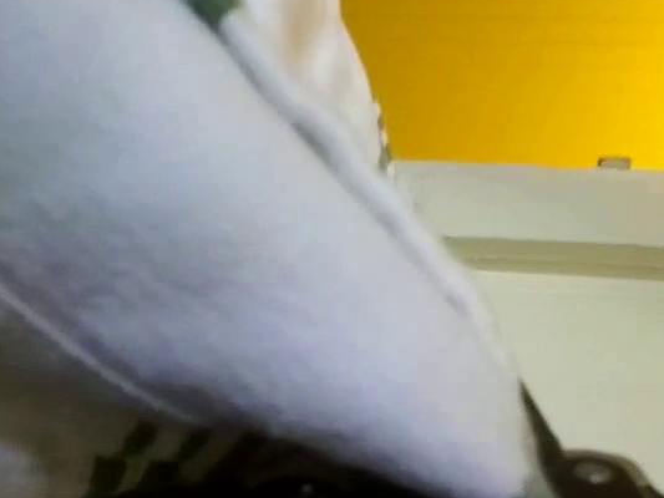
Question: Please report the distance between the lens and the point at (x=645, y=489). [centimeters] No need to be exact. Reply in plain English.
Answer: The distance from the camera to the point at (x=645, y=489) is 12 cm.

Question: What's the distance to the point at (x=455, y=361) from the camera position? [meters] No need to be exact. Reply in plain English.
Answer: From the viewpoint of this photo, the point at (x=455, y=361) is 0.11 m away.

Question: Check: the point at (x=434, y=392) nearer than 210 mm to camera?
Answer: yes

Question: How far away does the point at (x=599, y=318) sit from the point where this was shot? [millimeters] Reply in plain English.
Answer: Looking through the camera, the point at (x=599, y=318) is about 649 mm away.

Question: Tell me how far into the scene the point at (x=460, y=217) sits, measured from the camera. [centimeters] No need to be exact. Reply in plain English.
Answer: From the viewpoint of this photo, the point at (x=460, y=217) is 70 cm away.

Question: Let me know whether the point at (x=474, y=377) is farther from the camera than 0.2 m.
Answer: no

